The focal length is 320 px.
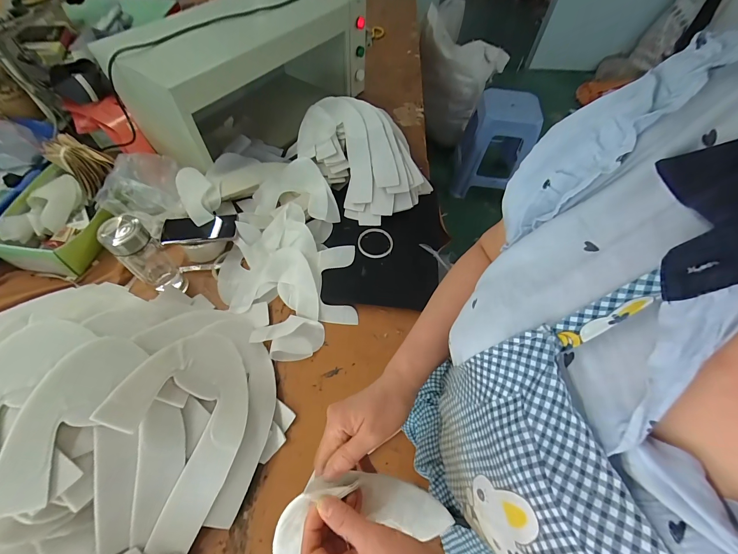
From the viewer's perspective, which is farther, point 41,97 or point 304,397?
point 41,97

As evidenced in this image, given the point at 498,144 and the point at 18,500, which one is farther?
the point at 498,144

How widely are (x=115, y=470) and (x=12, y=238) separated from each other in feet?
1.95

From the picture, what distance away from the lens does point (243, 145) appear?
895 millimetres

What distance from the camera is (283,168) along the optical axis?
81.9 centimetres

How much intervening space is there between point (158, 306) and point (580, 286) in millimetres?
683

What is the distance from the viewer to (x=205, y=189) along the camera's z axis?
739 mm

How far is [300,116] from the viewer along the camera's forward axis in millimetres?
1205

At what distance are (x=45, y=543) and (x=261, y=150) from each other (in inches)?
34.20

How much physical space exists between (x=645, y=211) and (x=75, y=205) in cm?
105.2

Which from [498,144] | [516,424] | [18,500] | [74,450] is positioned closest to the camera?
[516,424]

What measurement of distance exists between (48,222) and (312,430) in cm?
75.4

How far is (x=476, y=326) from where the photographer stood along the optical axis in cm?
26.5

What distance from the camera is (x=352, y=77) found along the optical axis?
104.9 cm

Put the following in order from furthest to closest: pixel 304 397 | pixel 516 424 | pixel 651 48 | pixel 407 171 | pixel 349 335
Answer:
1. pixel 651 48
2. pixel 407 171
3. pixel 349 335
4. pixel 304 397
5. pixel 516 424

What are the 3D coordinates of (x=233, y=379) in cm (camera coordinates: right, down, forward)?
(-23.2, 17.5, 54.4)

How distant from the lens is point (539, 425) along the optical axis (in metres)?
0.20

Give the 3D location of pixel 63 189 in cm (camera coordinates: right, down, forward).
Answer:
(-71.6, -20.4, 74.6)

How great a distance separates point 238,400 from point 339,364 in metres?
0.19

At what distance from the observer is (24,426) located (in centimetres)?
37.5

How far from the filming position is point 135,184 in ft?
2.31

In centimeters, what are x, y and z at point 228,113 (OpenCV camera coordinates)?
(-41.2, -48.0, 93.5)

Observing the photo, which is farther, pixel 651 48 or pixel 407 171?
pixel 651 48
